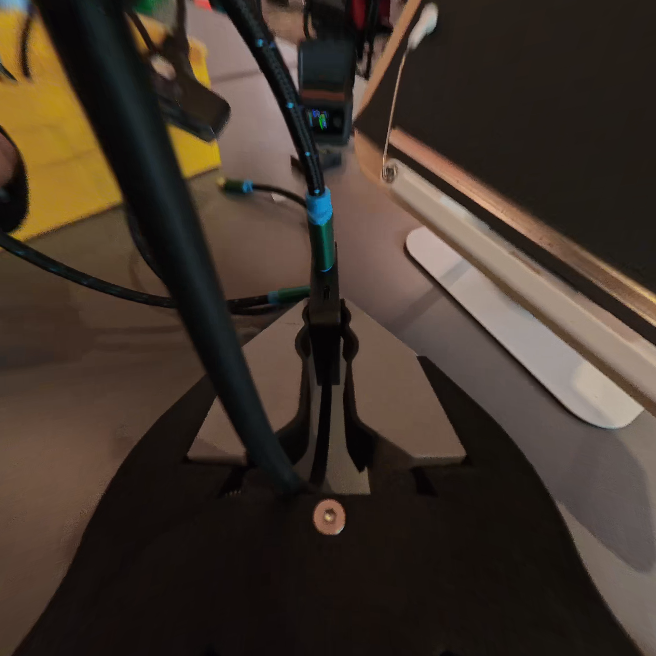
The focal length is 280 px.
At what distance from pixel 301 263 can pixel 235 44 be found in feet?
2.263

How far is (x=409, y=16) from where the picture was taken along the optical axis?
17.9 centimetres

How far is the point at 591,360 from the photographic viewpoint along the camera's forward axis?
12.7 cm

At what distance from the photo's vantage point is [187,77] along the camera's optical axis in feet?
0.715

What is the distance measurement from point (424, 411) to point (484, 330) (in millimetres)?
188

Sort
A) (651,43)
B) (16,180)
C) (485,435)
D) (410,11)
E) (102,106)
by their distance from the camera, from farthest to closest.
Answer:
(410,11) → (16,180) → (651,43) → (485,435) → (102,106)

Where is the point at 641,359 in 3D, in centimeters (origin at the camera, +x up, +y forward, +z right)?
(-1.3, 10.9, 12.4)

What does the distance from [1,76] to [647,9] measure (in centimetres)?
51.7

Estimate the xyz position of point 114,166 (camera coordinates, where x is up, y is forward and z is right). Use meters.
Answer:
(0.019, 0.033, -0.026)

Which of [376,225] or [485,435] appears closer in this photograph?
[485,435]

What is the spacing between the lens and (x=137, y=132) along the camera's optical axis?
1.26 inches

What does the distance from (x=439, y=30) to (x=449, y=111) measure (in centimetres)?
5.0

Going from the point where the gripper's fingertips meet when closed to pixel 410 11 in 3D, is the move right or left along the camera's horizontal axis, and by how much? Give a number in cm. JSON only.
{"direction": "right", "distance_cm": 5.4}

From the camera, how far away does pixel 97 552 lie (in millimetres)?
48

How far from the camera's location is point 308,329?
112mm

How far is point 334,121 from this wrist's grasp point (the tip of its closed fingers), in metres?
0.333

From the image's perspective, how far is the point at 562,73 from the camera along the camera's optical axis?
130 mm

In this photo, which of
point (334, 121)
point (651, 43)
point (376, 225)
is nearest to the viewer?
point (651, 43)

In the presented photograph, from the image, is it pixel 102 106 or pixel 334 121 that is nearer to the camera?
pixel 102 106

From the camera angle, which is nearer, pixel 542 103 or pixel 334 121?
pixel 542 103

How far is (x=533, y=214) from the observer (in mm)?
142

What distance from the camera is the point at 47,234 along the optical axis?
25.7 centimetres

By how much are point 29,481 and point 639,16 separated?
1.198ft

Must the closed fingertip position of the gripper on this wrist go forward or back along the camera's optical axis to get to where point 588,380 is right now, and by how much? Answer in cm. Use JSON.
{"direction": "forward", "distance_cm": 5.3}

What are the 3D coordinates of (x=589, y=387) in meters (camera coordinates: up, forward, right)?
(-0.044, 0.202, 0.192)

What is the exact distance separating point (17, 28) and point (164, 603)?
1.728 ft

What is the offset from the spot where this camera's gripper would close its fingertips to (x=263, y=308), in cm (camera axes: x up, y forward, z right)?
(0.2, 7.0, -5.2)
